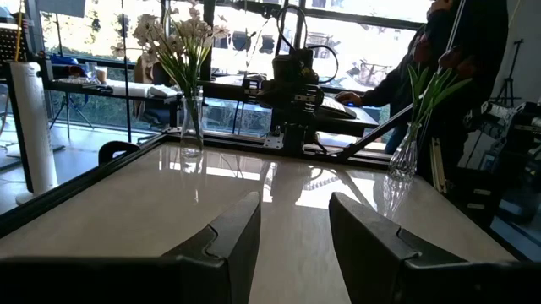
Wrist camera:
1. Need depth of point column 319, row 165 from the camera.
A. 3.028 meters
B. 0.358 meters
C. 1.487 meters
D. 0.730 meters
D
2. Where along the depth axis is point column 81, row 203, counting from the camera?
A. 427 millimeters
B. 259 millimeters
A
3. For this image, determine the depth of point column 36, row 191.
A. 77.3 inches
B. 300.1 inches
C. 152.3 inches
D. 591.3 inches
A
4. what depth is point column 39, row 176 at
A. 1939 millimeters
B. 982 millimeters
A
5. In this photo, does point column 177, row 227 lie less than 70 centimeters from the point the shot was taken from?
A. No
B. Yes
B
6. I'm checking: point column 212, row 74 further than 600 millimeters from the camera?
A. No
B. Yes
B
